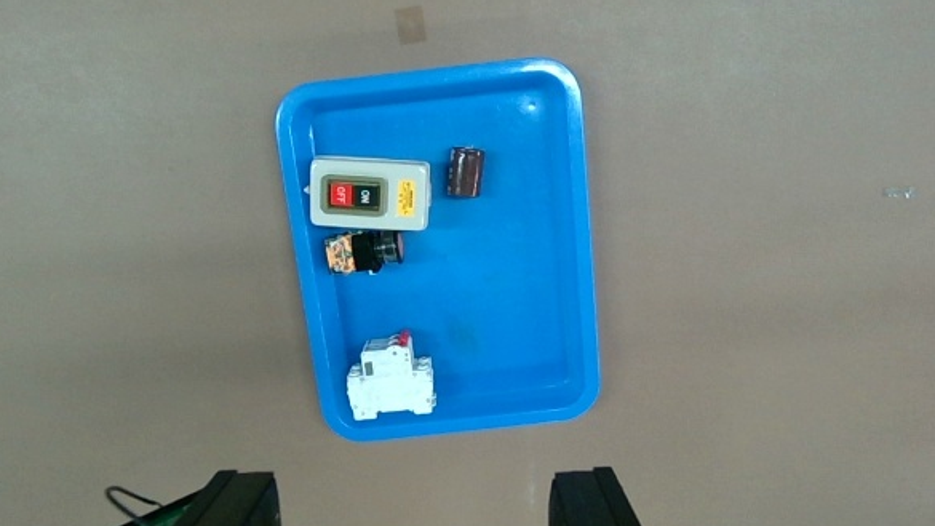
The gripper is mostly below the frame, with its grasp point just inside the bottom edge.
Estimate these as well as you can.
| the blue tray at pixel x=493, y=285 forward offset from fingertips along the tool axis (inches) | 16.8 |
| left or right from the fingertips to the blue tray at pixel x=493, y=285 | right |
